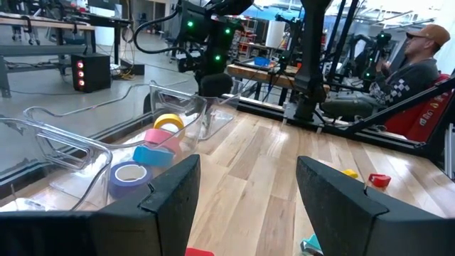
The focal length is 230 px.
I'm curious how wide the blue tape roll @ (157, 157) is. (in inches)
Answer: 1.1 inches
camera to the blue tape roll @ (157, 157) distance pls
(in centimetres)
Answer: 36.6 centimetres
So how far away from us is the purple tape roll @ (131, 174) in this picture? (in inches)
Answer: 13.1 inches
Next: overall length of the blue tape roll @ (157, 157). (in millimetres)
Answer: 62 millimetres
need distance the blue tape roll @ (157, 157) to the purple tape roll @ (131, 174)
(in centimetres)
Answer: 4.7 centimetres
